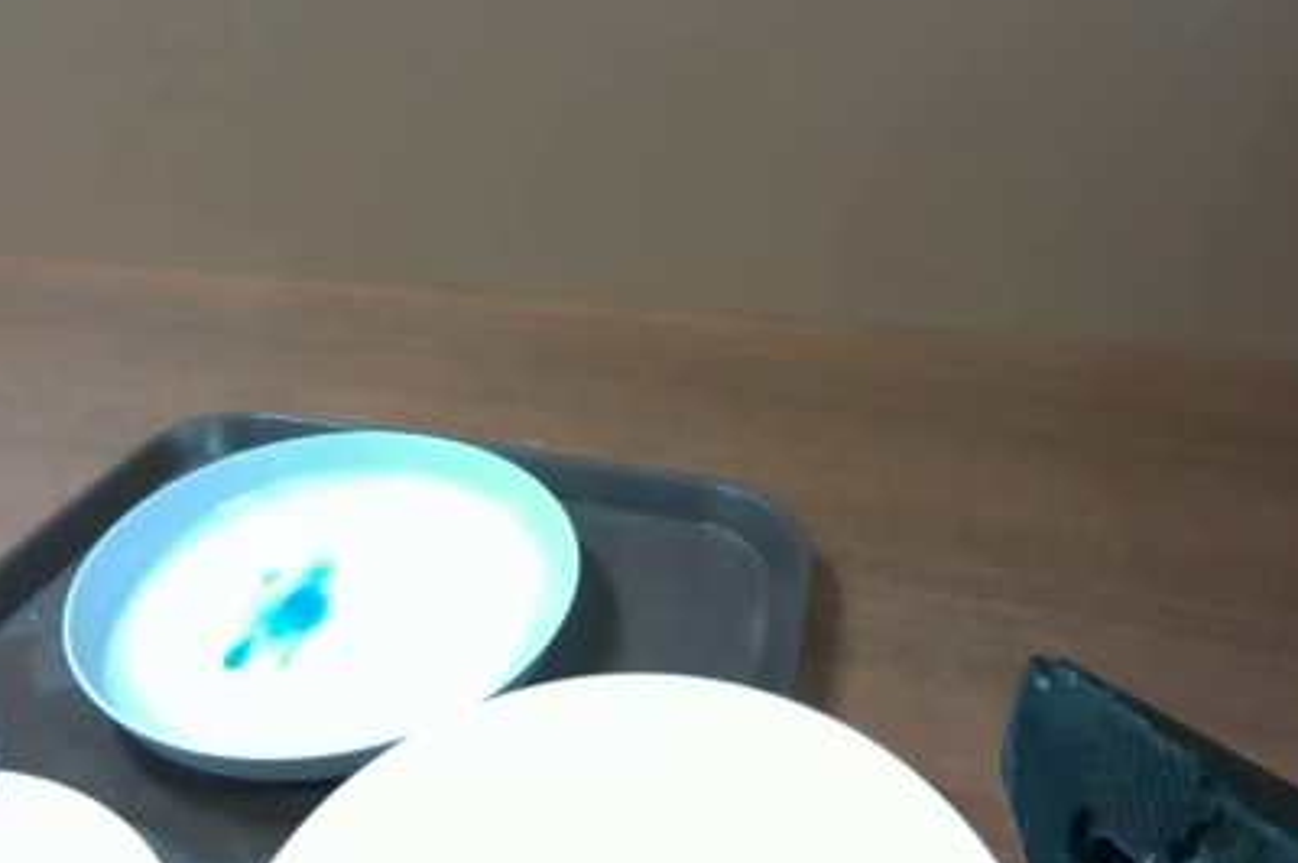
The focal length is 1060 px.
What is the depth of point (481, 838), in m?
0.287
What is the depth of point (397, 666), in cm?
35.9
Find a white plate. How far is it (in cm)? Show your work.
Pixel: (326, 592)
Edge pixels: (101, 710), (537, 480)
Size in pixels = sqrt((537 - 101)**2 + (710 - 480)**2) = 493 px
True size ~ 18.0 cm
Depth = focal length * true size / size in pixels = 1060 * 18.0 / 493 = 38.7 cm
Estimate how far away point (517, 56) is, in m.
0.599
